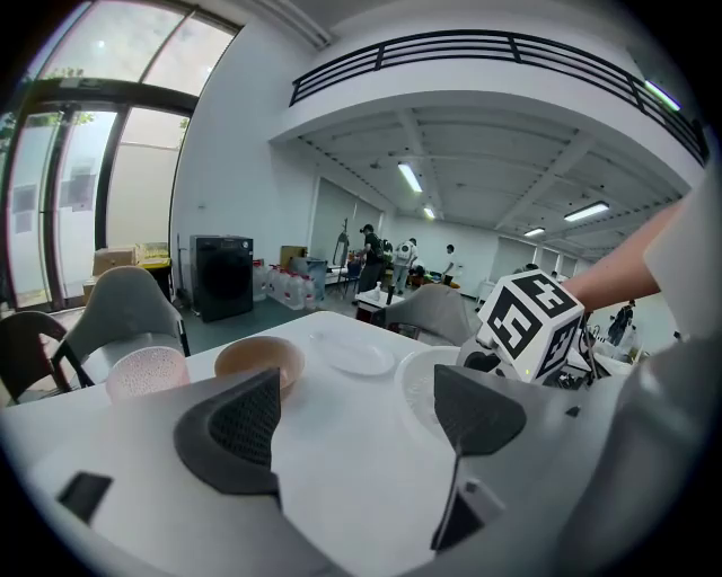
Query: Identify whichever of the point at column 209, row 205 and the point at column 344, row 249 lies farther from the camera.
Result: I'd go with the point at column 344, row 249.
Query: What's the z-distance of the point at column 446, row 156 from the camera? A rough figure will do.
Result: Approximately 281cm.
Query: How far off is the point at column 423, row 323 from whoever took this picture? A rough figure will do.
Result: Maybe 141cm.
